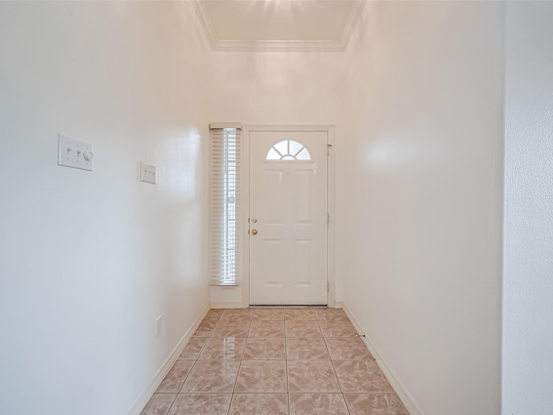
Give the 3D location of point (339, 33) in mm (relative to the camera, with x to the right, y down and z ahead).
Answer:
(679, -1855, 2675)

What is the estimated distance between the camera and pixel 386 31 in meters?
1.75

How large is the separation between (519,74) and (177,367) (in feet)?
7.72

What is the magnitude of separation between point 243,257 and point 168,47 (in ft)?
6.62

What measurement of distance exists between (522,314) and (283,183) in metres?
2.24

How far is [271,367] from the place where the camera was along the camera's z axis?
176 cm

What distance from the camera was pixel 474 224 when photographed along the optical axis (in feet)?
3.00

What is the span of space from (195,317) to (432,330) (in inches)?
76.1

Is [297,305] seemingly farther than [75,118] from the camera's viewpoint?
Yes

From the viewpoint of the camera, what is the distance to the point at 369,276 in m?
2.02

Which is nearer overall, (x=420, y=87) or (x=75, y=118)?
(x=75, y=118)

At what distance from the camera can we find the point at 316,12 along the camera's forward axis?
2.37 metres

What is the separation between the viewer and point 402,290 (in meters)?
1.46

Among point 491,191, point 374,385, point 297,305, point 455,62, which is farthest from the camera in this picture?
point 297,305

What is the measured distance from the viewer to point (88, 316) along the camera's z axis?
1020 mm

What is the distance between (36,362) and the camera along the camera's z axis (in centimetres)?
81

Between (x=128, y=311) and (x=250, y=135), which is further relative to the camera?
(x=250, y=135)

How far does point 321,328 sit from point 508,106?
2.13 meters

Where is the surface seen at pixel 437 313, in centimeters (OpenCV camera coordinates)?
(73, 48, 113)

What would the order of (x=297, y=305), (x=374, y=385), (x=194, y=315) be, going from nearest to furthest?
(x=374, y=385), (x=194, y=315), (x=297, y=305)

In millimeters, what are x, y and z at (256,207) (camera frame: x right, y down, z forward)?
(-229, 0, 2833)

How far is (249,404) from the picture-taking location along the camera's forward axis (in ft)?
4.72

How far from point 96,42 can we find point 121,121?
1.06 ft
